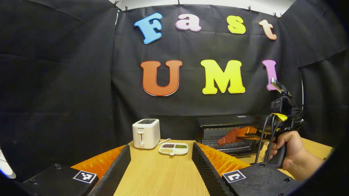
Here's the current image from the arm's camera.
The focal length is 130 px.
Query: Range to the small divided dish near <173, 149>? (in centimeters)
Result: around 62.7 cm
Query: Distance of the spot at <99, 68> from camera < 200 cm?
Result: yes
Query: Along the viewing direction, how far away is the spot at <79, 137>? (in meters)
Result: around 0.614 m
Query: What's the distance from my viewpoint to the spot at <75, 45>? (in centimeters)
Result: around 56.8 cm
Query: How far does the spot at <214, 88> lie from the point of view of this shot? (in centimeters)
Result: around 91.5 cm
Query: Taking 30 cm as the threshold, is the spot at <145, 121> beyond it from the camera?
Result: yes
